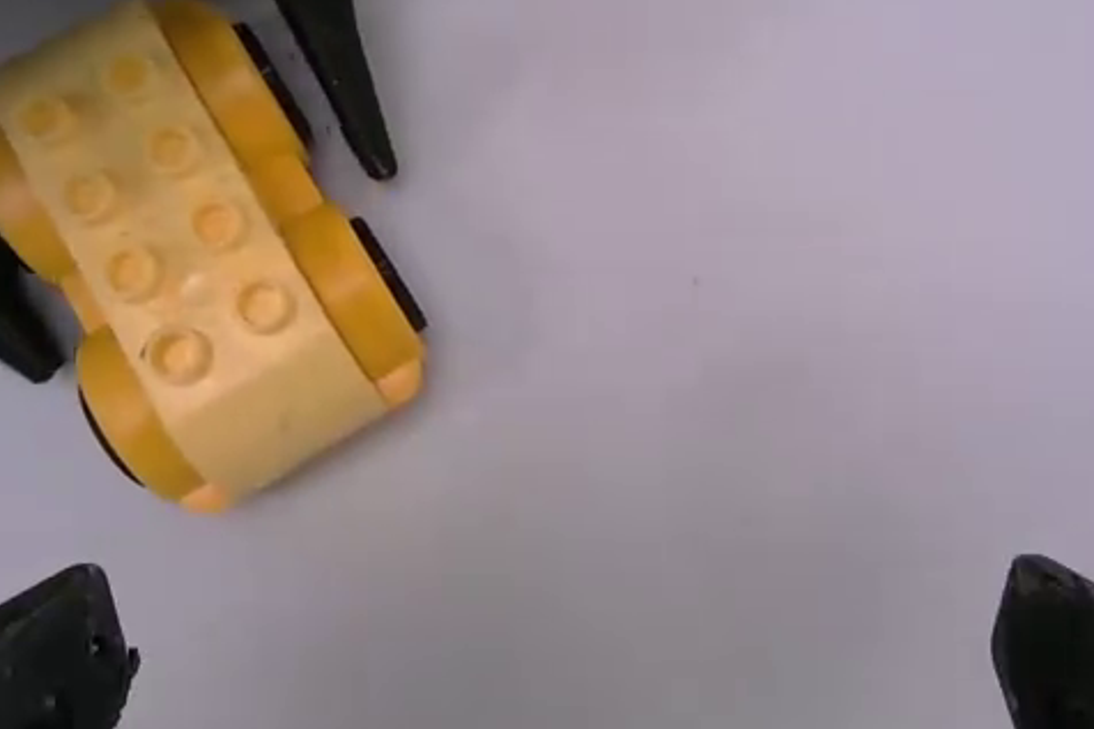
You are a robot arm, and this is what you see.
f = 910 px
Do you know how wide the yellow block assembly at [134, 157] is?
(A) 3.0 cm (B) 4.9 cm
B
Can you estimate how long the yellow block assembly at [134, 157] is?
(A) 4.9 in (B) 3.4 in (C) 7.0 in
B
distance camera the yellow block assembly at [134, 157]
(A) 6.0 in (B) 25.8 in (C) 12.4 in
A
